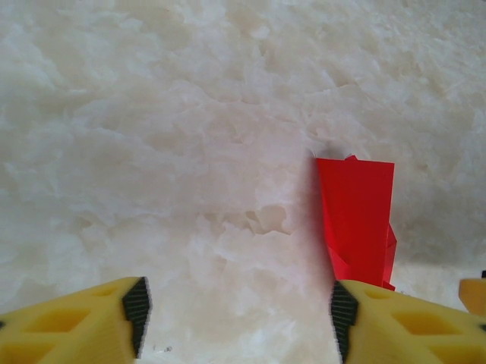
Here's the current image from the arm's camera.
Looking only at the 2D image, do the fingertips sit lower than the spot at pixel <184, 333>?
No.
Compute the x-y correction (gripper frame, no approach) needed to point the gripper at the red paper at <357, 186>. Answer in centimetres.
Shift 10.0 centimetres right and 4.1 centimetres down.
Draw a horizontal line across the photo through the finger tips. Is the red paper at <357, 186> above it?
Yes.
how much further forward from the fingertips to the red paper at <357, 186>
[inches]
About 6.3 inches.
